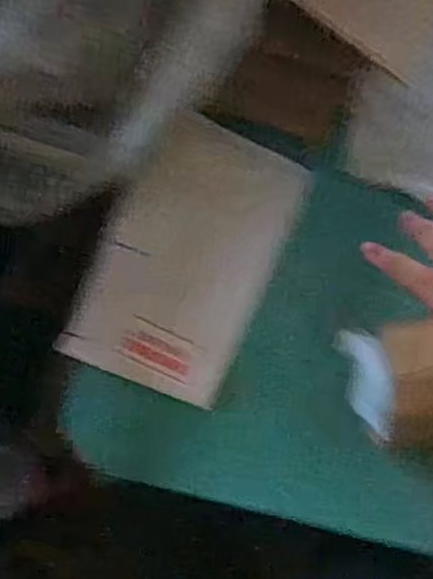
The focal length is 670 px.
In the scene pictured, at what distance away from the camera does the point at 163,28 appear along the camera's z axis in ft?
1.59

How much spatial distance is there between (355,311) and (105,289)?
219 mm

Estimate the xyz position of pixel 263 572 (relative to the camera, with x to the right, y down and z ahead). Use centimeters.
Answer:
(5.5, 33.3, 75.2)

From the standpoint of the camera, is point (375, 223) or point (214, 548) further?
point (214, 548)

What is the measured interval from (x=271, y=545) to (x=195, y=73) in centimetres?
52.4

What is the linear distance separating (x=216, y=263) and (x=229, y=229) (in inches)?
1.24

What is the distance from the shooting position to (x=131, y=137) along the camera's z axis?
0.52 meters

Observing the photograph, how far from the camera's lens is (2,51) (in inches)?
17.84

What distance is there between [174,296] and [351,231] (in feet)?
0.55

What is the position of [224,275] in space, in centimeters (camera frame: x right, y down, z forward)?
(0.8, -1.1, 58.9)

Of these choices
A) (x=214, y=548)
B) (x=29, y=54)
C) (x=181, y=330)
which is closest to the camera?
(x=29, y=54)

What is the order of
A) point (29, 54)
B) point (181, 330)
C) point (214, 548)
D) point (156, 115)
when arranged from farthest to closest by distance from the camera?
point (214, 548) → point (181, 330) → point (156, 115) → point (29, 54)

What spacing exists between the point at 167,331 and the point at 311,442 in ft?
0.56

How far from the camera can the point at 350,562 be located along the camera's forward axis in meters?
0.69

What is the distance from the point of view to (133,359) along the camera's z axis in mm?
562

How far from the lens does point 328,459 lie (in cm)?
60.4

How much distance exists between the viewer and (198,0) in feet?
1.58

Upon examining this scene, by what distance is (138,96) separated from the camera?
503mm

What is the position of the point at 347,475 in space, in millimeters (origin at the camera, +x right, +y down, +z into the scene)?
(123, 175, 604)

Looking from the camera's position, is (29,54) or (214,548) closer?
(29,54)

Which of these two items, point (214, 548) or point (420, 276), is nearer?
point (420, 276)

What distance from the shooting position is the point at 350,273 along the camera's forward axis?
1.949ft
